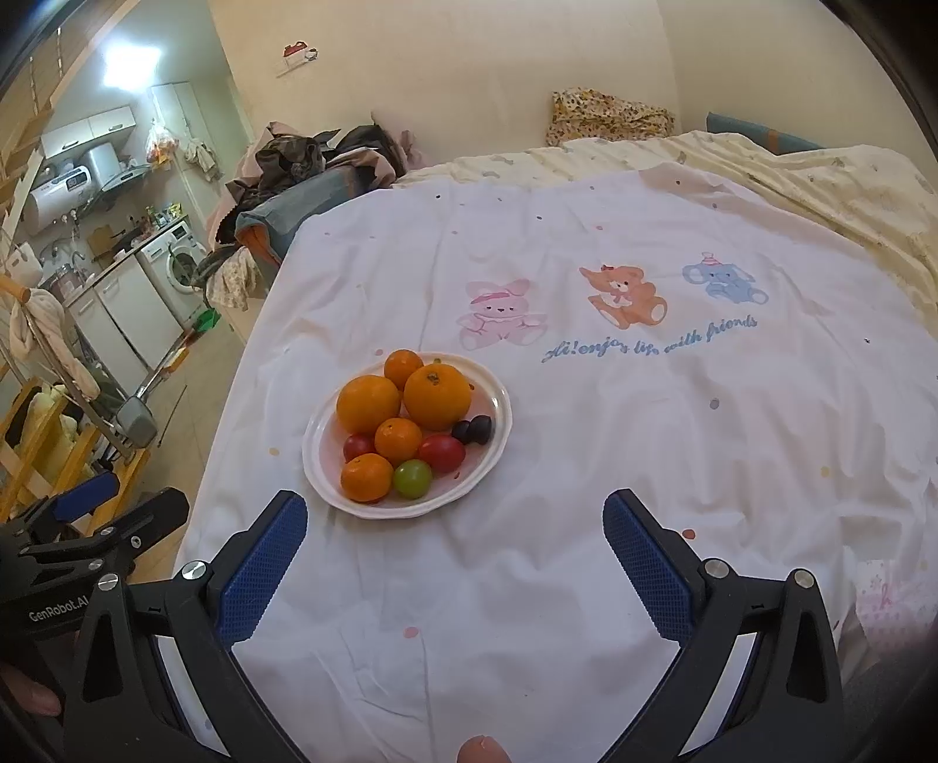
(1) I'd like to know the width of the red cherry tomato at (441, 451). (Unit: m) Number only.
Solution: 0.04
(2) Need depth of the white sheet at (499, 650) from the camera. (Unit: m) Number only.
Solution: 0.18
